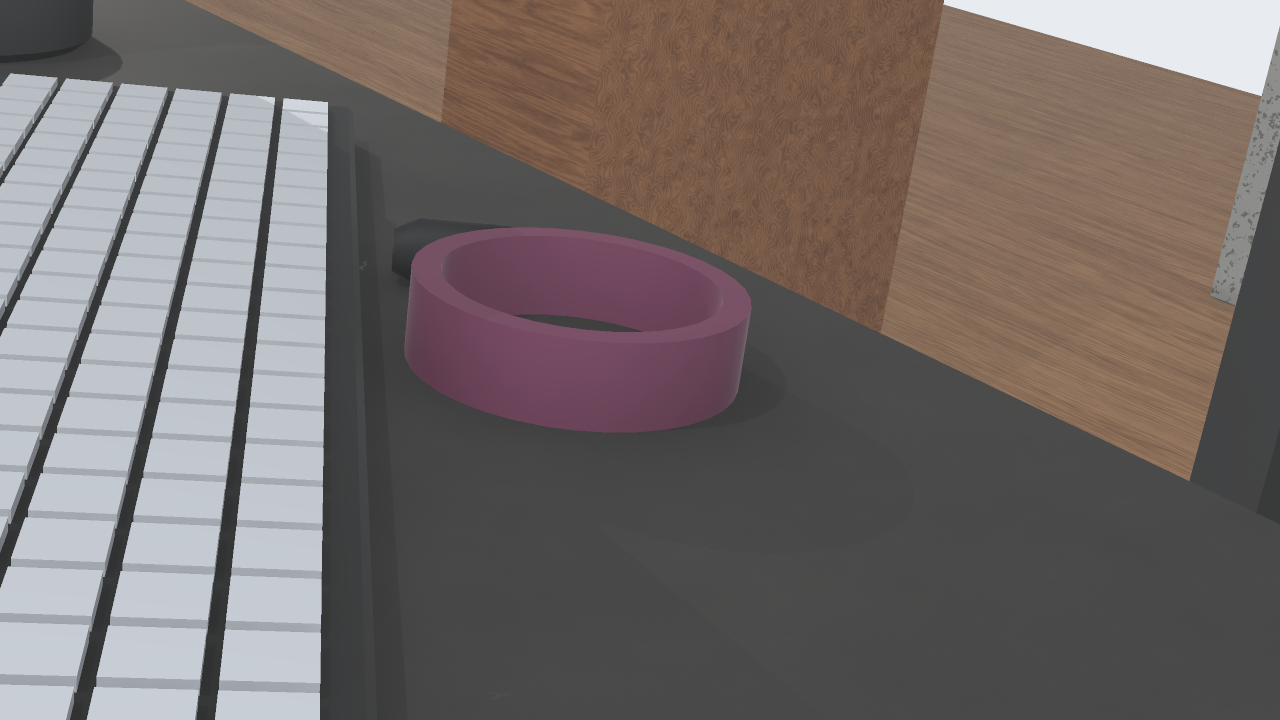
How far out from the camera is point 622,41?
1711 millimetres

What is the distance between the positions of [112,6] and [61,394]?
19.69 inches

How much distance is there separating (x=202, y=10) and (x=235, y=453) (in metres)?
0.537

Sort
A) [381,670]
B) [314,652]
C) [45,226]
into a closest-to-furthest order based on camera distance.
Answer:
[314,652] → [381,670] → [45,226]

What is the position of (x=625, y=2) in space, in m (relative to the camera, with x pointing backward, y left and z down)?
(-1.696, 0.014, -0.341)

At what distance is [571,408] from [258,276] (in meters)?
0.098

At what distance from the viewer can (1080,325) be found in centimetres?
281.7

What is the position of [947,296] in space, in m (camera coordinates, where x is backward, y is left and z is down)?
(-2.868, -0.495, -0.102)

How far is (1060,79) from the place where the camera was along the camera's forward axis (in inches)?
190.65

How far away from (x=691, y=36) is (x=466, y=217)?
120.2cm

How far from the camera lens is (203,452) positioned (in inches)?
14.31

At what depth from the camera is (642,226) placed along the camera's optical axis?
616mm

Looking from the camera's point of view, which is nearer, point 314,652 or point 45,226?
point 314,652

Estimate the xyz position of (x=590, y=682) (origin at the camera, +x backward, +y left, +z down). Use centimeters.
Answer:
(-33.3, 0.9, 6.0)

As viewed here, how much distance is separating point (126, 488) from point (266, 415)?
42mm

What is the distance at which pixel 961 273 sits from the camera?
2.999m

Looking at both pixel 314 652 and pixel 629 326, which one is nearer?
pixel 314 652

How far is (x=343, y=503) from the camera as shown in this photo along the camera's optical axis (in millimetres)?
357

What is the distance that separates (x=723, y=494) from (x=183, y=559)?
0.141m

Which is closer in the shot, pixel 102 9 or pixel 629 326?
pixel 629 326

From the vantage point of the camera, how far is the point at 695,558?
386 millimetres

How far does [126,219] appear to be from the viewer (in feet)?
1.658

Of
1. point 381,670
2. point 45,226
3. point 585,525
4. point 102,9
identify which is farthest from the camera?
point 102,9
